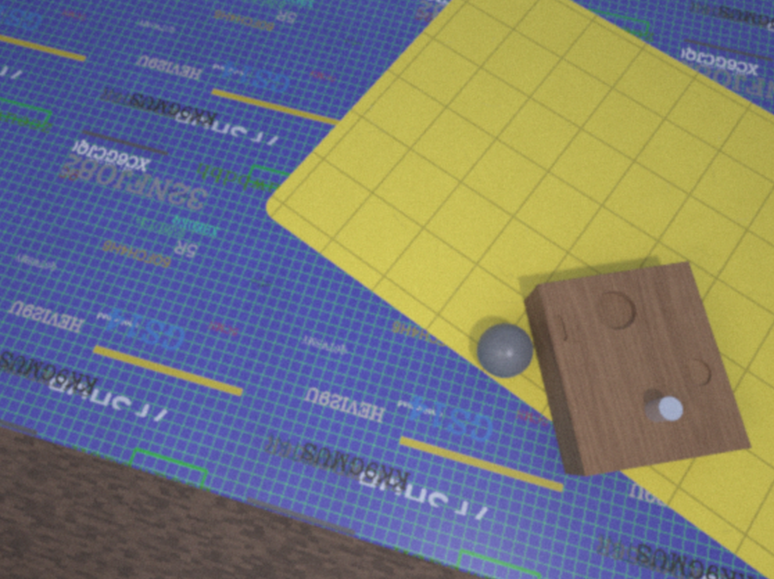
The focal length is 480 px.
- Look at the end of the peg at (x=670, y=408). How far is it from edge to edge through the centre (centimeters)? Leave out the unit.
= 1.6
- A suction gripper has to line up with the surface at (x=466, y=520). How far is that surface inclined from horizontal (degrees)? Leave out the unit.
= 0
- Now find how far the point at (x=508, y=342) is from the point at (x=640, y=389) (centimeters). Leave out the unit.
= 9.9
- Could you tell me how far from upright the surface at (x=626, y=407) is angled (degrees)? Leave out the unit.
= 90
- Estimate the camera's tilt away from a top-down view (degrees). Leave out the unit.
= 19
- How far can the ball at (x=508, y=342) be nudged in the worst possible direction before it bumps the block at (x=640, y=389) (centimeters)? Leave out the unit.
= 0.9
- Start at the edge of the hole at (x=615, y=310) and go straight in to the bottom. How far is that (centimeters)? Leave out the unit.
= 0.6
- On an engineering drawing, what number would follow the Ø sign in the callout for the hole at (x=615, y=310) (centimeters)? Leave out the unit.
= 3.0
